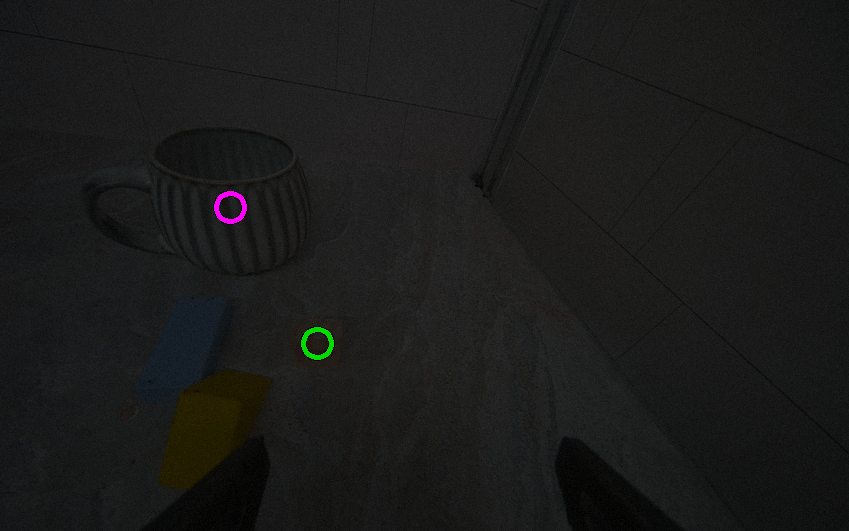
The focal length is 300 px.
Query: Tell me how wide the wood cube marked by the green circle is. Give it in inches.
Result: 1.2 in
